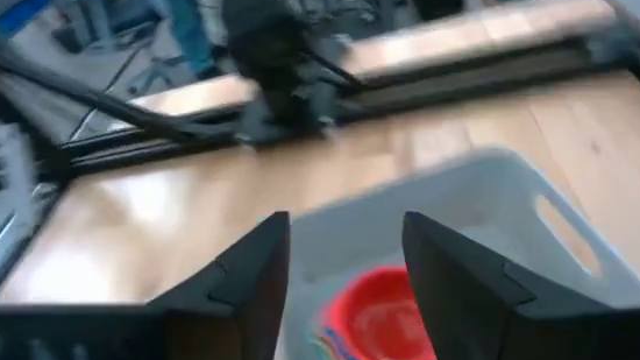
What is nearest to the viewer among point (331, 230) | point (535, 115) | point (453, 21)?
point (331, 230)

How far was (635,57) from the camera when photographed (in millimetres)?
371

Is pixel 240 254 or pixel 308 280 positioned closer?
pixel 240 254

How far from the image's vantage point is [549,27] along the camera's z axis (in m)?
0.46

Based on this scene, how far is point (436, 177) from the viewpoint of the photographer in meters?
0.27

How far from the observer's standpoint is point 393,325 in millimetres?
227

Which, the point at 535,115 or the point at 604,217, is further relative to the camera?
the point at 535,115

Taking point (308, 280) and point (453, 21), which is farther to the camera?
point (453, 21)

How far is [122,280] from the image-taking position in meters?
0.39

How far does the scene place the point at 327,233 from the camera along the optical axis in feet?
0.93

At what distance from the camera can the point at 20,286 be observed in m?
0.42

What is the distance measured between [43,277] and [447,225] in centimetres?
44.0

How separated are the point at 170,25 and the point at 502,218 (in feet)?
7.57

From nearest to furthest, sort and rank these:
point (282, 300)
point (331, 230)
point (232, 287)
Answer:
point (232, 287), point (282, 300), point (331, 230)

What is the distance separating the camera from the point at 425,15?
2.14m

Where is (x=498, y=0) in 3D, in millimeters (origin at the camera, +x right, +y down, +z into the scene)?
(1017, -1022, 2151)

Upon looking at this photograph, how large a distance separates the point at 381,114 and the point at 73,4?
7.490ft

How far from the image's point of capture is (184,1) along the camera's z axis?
198.7 centimetres

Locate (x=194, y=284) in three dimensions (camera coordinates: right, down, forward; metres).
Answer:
(-0.022, 0.018, 0.066)

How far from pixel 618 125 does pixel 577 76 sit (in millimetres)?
75

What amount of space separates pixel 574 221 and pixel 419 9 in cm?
218.2

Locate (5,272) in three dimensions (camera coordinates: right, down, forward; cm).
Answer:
(-38.2, 11.2, 44.7)

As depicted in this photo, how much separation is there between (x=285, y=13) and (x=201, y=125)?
19.9 cm
